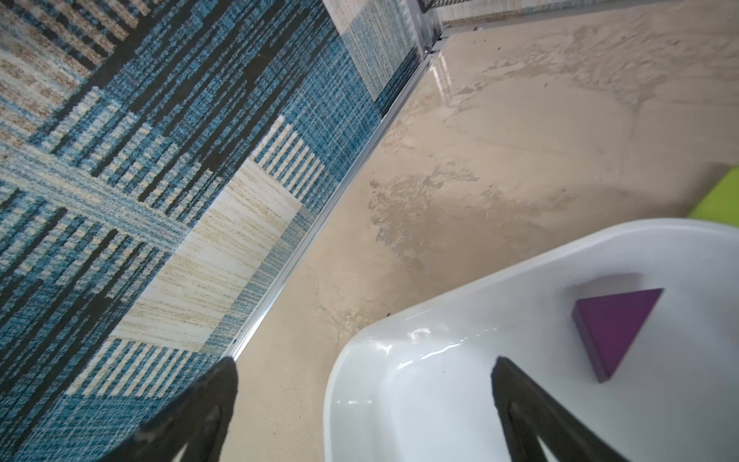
Question: Estimate the distance from the fingertips to the purple wedge.
Answer: About 0.151 m

